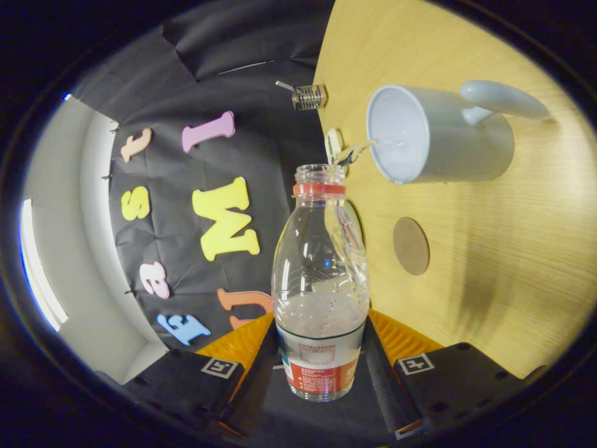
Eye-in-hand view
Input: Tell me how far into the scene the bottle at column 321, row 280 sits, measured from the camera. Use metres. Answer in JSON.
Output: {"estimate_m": 0.10}
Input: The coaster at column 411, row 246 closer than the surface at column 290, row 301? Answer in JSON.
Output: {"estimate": false}
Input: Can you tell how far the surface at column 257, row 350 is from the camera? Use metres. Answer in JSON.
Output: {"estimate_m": 0.09}
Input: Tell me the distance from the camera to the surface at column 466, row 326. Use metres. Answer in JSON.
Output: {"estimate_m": 0.17}
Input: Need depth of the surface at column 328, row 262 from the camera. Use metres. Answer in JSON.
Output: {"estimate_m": 0.10}
